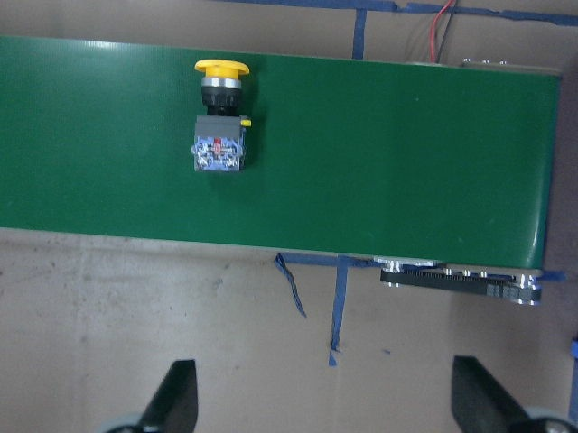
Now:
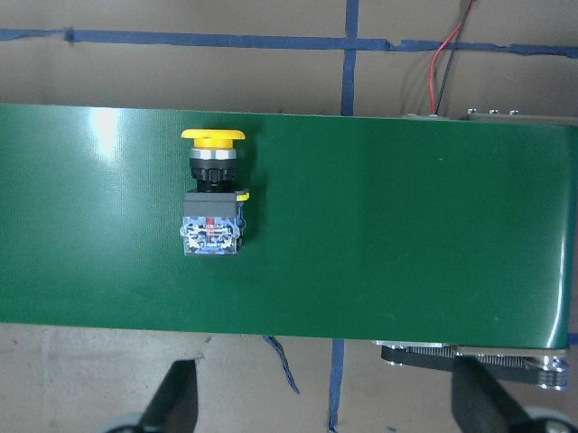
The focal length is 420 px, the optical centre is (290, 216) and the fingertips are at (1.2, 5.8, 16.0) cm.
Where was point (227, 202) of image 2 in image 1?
[232, 124]
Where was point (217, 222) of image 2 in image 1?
[223, 142]
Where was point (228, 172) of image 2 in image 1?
[234, 100]
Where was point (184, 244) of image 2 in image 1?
[194, 161]
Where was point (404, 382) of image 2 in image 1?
[399, 308]
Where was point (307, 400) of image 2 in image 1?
[313, 322]
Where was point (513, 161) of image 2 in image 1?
[501, 104]
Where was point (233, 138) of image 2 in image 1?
[239, 69]
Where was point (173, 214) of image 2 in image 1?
[187, 137]
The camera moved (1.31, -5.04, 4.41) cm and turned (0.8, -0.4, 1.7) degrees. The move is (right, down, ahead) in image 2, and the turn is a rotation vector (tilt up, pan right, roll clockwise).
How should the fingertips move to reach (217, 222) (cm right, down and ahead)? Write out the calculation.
Same point in image 1: (223, 142)
Lens distortion: small
Corrected for the turn = (223, 142) rotated by (-0.8, 0.4, -1.7) degrees = (224, 150)
Parallax in y = 150 − 222 = -72 px
Pixels from centre = 150 − 216 = -66 px
Depth = (focal length × move down − pixels from centre × move ahead) / parallax = (420 × (-5.04) − (-66) × 4.41) / (-72) = (-2116.8 − (-291.06)) / (-72) = -1825.74 / (-72) = 25.4 cm
Right of the camera = (x − centre x) × depth / focal length = (217 − 290) × 25.4 / 420 = -4.4 cm
Down from the camera = (y − centre y) × depth / focal length = (222 − 216) × 25.4 / 420 = 0.4 cm
From the fingertips = (right, down, depth) − fingertips = (-4.4, 0.4, 25.4) − (1.2, 5.8, 16.0) = (-5.6, -5.4, 9.4) cm
If I closed now, would that point be between the fingertips? no
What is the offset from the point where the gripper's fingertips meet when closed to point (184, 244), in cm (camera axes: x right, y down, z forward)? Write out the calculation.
Same point in image 1: (194, 161)
Lens distortion: small
Corrected for the turn = (194, 161) rotated by (-0.8, 0.4, -1.7) degrees = (196, 170)
Parallax in y = 170 − 244 = -74 px
Pixels from centre = 170 − 216 = -46 px
Depth = (focal length × move down − pixels from centre × move ahead) / parallax = (420 × (-5.04) − (-46) × 4.41) / (-74) = (-2116.8 − (-202.86)) / (-74) = -1913.94 / (-74) = 25.9 cm
Right of the camera = (x − centre x) × depth / focal length = (184 − 290) × 25.9 / 420 = -6.5 cm
Down from the camera = (y − centre y) × depth / focal length = (244 − 216) × 25.9 / 420 = 1.7 cm
From the fingertips = (right, down, depth) − fingertips = (-6.5, 1.7, 25.9) − (1.2, 5.8, 16.0) = (-7.7, -4.1, 9.9) cm
If I closed now, would that point be between the fingertips? no
